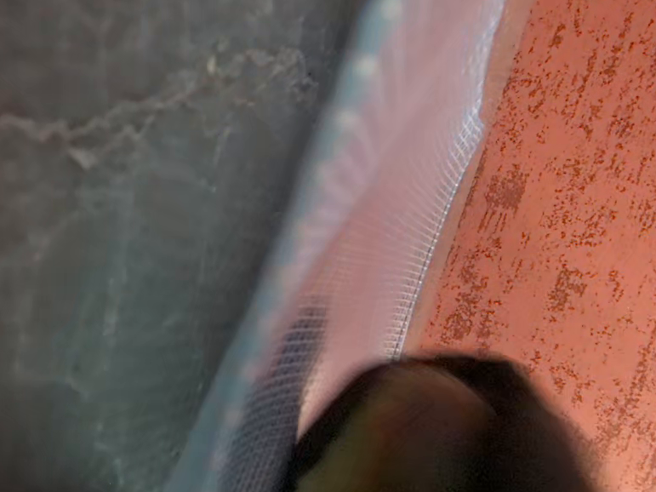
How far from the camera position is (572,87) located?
65.5 centimetres

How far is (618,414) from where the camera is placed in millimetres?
669

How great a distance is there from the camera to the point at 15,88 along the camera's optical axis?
0.142 feet

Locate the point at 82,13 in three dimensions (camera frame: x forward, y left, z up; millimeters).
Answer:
(49, 22, 20)

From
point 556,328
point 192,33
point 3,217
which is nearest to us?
point 3,217

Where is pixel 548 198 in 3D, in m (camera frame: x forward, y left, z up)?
(0.667, -0.199, 0.042)

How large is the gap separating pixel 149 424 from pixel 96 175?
46mm

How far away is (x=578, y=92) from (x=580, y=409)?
28.8cm

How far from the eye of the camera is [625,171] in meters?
0.652

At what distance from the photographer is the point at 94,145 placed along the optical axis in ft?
0.182

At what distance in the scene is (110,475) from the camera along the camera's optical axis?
0.260ft

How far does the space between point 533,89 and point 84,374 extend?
0.653 metres

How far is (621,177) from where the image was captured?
0.652 metres

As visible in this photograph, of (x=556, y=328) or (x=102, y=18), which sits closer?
(x=102, y=18)

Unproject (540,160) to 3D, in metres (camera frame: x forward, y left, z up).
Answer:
(0.665, -0.192, 0.078)

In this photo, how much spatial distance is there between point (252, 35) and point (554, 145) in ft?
2.031

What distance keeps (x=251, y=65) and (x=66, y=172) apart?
0.041 metres

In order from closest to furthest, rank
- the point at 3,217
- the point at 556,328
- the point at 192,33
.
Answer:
the point at 3,217, the point at 192,33, the point at 556,328

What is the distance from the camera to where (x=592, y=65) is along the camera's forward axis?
649mm

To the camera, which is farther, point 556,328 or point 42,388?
point 556,328

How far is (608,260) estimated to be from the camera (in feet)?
2.168
